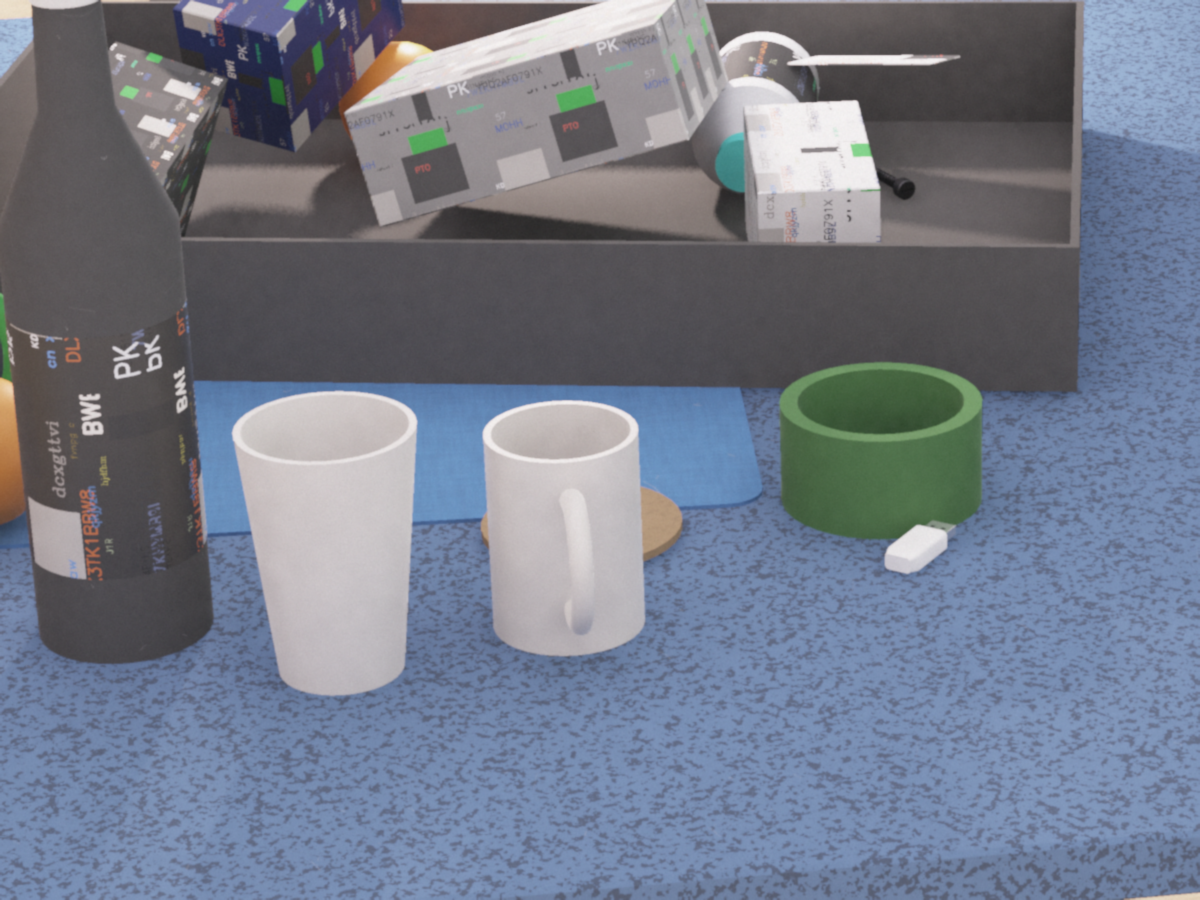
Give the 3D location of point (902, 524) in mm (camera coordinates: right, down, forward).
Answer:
(136, 33, 1715)

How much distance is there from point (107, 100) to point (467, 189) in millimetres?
380

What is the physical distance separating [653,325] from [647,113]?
109 millimetres

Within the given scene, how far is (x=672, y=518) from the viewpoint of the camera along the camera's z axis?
173.3 cm

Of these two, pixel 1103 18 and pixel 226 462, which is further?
pixel 1103 18

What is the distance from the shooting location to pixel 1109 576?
1674 mm

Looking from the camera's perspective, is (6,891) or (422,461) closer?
(6,891)

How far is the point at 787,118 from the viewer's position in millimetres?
2019

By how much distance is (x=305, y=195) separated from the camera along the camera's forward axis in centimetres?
215.2

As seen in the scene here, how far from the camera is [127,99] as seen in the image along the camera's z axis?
6.529 ft

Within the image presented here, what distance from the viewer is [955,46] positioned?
7.244ft

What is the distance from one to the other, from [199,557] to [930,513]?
0.330 metres

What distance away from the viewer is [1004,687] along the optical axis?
1.582 meters

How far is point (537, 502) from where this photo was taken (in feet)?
5.238

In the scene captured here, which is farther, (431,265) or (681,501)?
(431,265)

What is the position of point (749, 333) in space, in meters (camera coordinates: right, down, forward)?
(0.073, -0.057, 1.868)

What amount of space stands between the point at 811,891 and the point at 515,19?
892 mm
